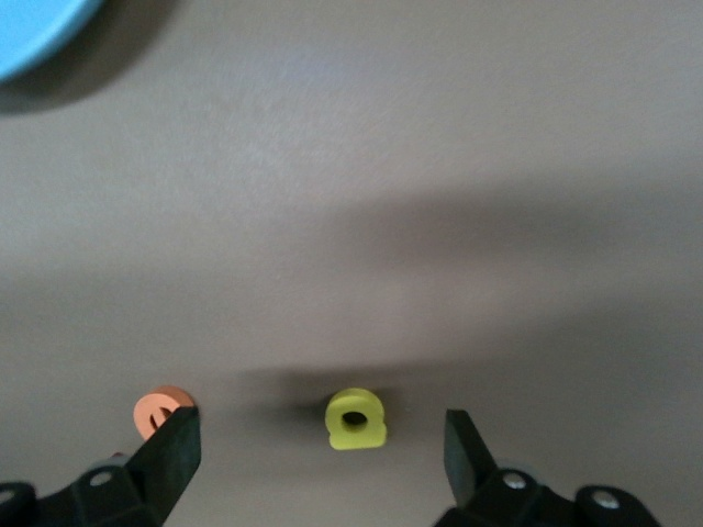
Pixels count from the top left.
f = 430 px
Q: If I'm looking through this camera, how far away is the point seen at <33, 29>? In cm, please.
A: 15.3 centimeters
Q: Depth check: is the point at <32, 459> in front of the point at <244, 49> from the camera's point of view?
A: no
Q: What distance is the point at <577, 369> from the camera at? In cm, please.
A: 17.1 centimeters
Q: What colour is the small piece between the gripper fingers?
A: It is yellow-green.
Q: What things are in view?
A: A yellow-green piece with a hole, a round orange piece, part of a blue object, and two black gripper fingers on a grey surface.
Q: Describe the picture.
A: Two black gripper fingers reach over a plain grey surface with a small yellow-green piece between them, an orange piece by the left finger, and part of a blue object in the top left corner.
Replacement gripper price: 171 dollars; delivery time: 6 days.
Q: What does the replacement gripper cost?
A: 171 dollars.
